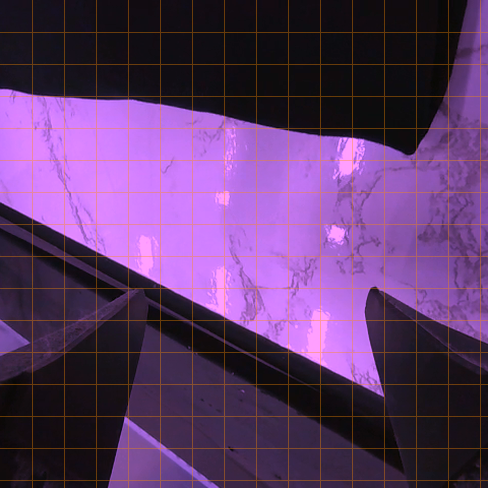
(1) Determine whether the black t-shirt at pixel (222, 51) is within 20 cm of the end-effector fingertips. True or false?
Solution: true
